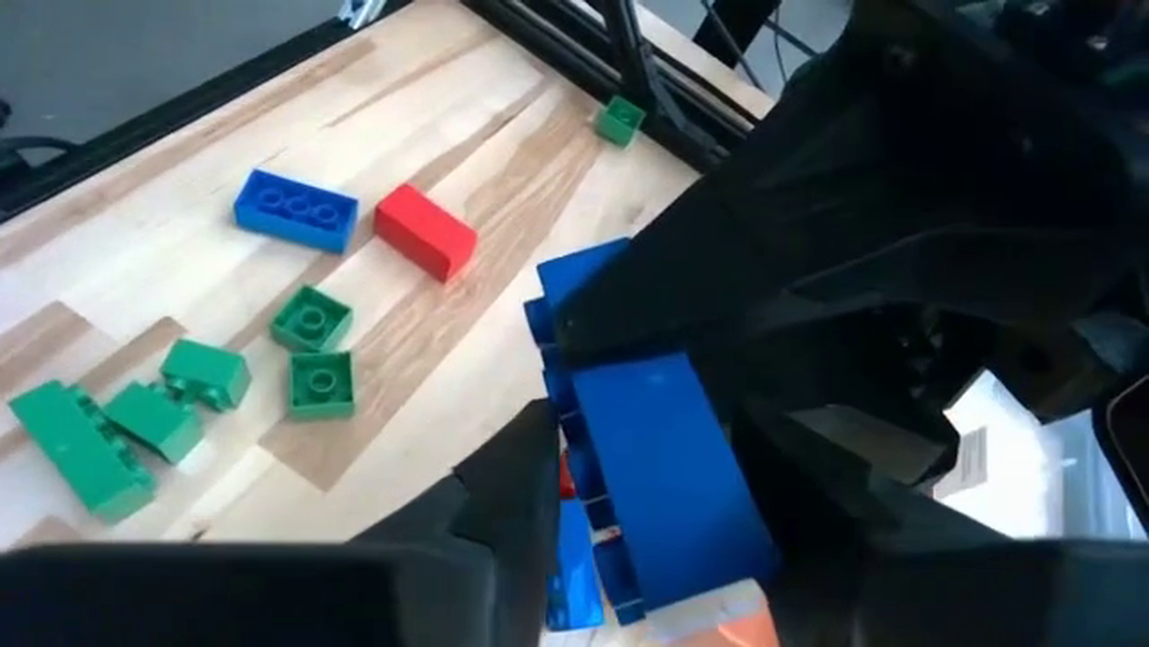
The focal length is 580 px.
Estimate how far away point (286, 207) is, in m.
0.355
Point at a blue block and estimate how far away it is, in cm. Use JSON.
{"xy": [284, 209], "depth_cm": 35.7}
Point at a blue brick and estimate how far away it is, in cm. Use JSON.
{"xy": [701, 547], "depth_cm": 7.8}
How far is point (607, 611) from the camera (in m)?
0.325
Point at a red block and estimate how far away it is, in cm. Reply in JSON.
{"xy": [421, 230], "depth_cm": 37.2}
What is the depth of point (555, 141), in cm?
49.8
